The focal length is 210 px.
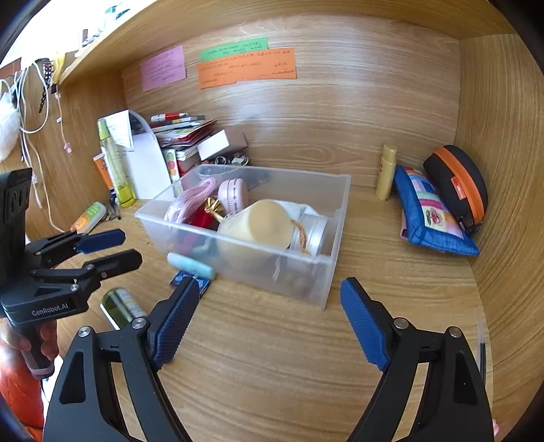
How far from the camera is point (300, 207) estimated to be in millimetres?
235

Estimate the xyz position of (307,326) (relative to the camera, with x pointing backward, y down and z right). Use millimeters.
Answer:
(-189, 100, 38)

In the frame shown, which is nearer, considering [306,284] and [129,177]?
[306,284]

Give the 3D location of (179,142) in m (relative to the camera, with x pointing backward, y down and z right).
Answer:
(-0.345, -0.155, -0.167)

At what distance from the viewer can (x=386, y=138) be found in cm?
32.1

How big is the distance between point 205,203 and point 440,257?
1.171 ft

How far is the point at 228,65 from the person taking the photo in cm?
31.9

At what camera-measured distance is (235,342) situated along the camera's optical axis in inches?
7.08

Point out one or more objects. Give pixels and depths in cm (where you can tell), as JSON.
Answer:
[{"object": "black-orange case", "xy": [459, 184]}, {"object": "pale teal tube", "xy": [192, 267], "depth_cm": 23.9}, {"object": "blue pouch", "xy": [432, 214], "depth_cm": 21.2}, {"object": "yellow tube", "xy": [386, 177], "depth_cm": 31.8}, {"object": "dark green bottle", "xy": [121, 306], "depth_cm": 16.4}, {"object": "clear plastic bin", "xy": [335, 218]}]

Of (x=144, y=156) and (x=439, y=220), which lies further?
(x=144, y=156)

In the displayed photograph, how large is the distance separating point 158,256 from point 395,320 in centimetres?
30.7

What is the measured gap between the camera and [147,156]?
1.173 feet

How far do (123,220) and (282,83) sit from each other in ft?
1.379

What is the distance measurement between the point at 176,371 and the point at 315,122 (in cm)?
42.6

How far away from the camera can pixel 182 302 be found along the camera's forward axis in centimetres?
8.9

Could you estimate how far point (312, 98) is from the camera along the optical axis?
324mm

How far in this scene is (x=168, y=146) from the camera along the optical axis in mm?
351

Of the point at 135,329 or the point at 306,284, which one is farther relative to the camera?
the point at 306,284
